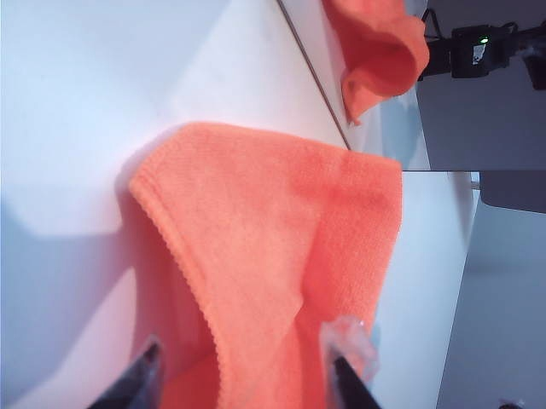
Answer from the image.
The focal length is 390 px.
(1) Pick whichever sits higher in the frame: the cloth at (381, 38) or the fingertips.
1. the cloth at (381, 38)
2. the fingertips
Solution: 1.
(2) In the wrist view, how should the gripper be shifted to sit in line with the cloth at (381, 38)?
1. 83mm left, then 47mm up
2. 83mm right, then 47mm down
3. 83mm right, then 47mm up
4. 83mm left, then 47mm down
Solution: 3.
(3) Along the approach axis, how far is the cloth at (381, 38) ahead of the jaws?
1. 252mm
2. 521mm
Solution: 1.
